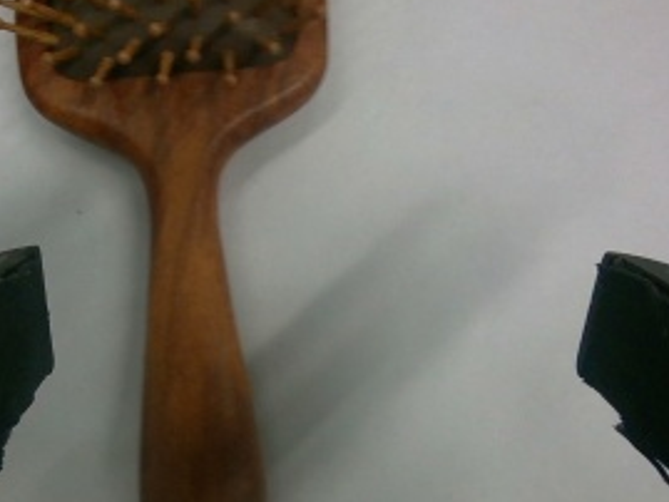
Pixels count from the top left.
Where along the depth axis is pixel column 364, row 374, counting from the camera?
14.6 centimeters
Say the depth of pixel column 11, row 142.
14.0 centimeters
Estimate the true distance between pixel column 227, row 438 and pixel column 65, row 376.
4.8 centimeters
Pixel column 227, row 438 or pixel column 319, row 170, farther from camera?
pixel column 319, row 170
